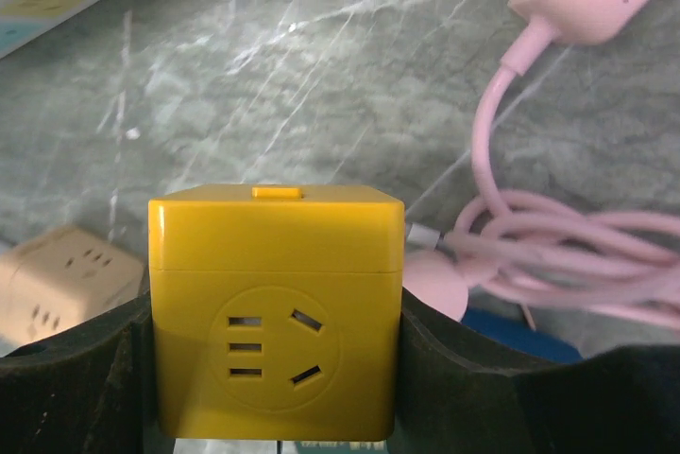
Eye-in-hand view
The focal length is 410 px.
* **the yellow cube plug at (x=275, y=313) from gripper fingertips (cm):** 5.4
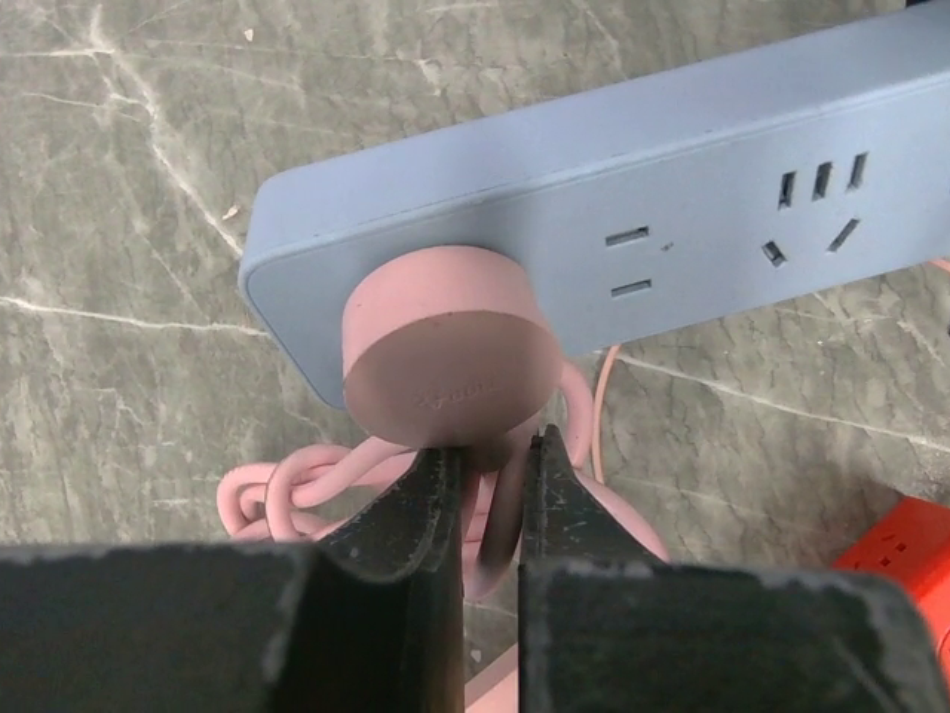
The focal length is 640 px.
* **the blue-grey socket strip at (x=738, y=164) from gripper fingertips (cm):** 7.8
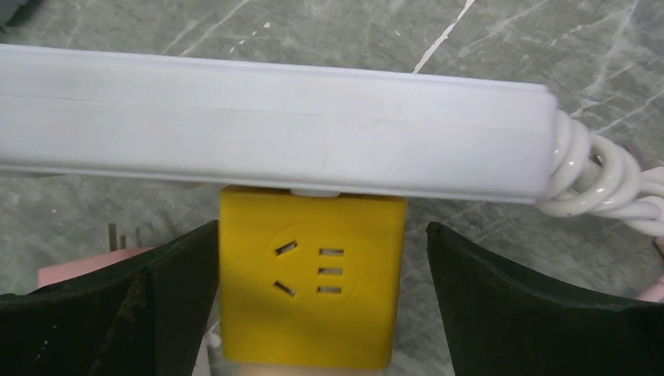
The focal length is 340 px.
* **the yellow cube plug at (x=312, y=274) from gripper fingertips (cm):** 5.1
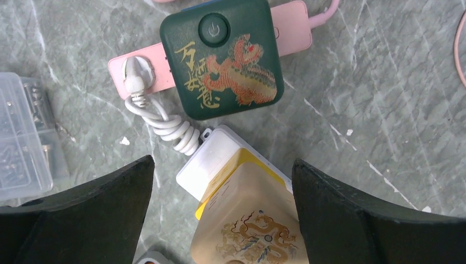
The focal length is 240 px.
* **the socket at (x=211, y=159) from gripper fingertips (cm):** 7.7
